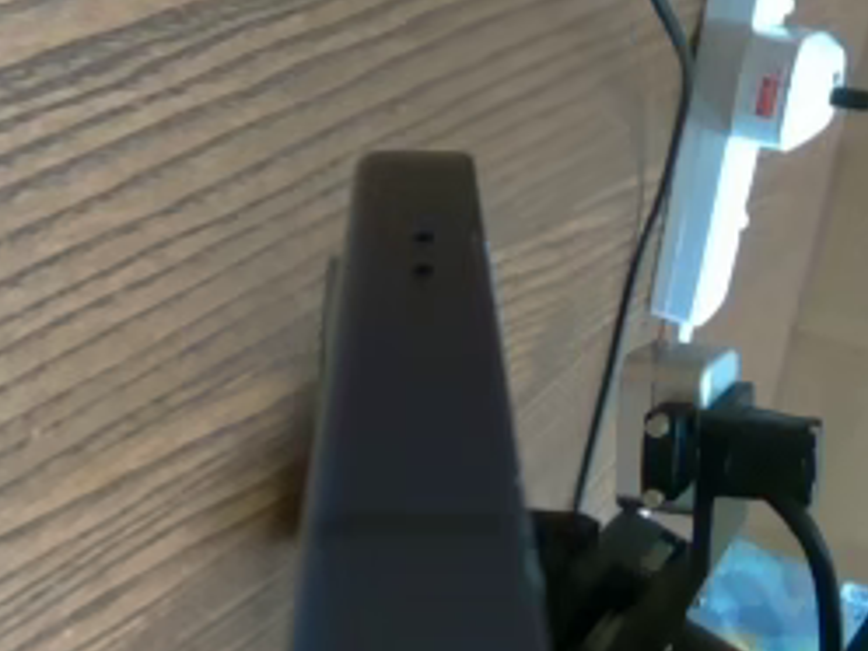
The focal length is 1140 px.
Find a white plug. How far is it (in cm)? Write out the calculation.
Pixel: (768, 68)
Endpoints: (692, 106), (819, 130)
Size in the image = √((819 - 692)² + (130 - 106)²) = 129 px
Actual size ≈ 5.7 cm
Distance = focal length × actual size / size in the image = 1140 × 5.7 / 129 = 50.4 cm
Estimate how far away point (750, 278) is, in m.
0.763
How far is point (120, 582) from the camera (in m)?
0.276
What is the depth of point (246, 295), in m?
0.284
